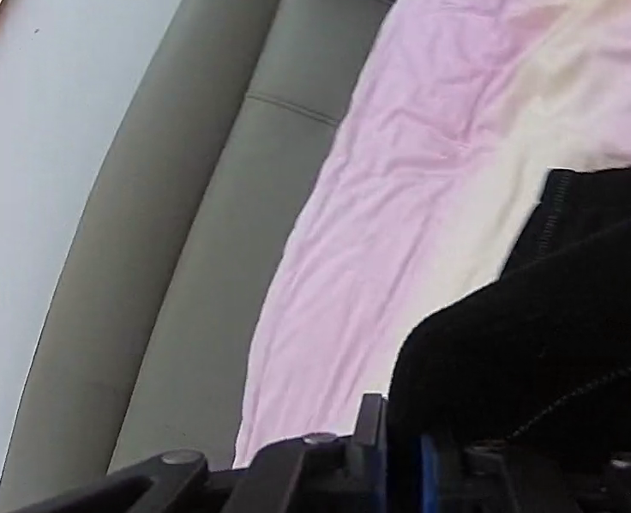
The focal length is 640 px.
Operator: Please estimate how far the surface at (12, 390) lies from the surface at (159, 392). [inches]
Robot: 16.5 inches
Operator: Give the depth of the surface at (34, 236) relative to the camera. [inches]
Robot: 51.4 inches
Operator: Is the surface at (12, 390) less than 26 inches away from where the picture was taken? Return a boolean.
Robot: false
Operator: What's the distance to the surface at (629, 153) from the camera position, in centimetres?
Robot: 37.2 centimetres
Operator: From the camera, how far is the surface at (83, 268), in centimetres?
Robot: 121.6 centimetres
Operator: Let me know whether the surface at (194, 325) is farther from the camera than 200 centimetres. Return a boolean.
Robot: false
